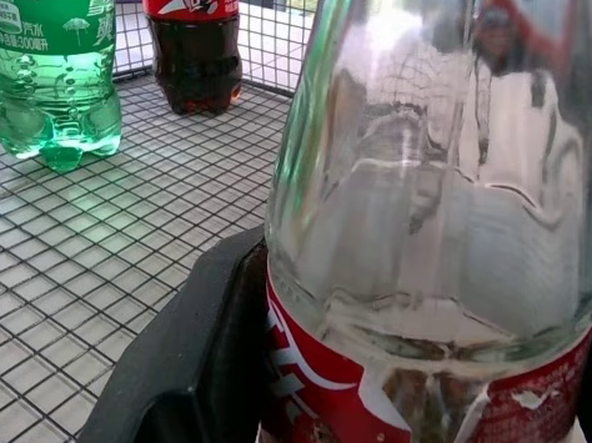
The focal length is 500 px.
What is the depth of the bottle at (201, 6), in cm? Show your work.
True size ≈ 5.5 cm
Edges: (147, 12), (238, 3)
Apparent size = √((238 - 147)² + (12 - 3)²) = 91 px
Depth = focal length × true size / apparent size = 500 × 5.5 / 91 = 30.2 cm
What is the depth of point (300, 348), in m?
0.063
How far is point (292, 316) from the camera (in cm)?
6.3
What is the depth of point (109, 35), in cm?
24.7
